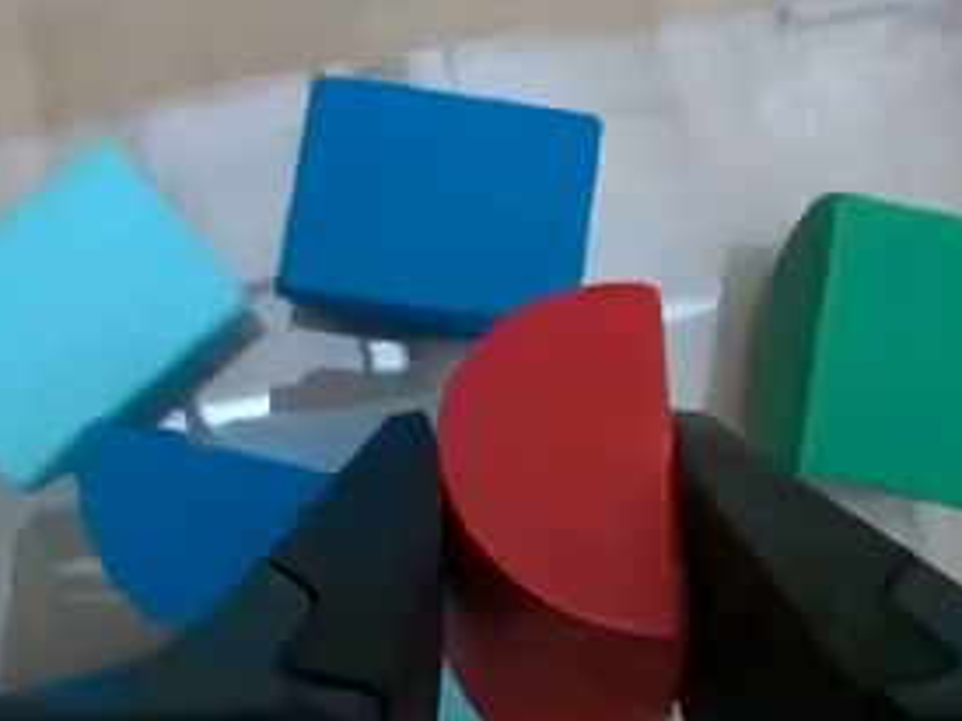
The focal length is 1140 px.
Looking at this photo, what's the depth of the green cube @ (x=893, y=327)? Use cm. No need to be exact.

15 centimeters, roughly.

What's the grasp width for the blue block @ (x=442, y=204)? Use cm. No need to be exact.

Looks like 4 centimeters.

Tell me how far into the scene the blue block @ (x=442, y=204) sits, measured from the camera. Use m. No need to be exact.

Roughly 0.14 meters from the viewpoint.

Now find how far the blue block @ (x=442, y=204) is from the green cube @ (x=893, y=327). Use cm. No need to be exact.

I'd say 6 centimeters.

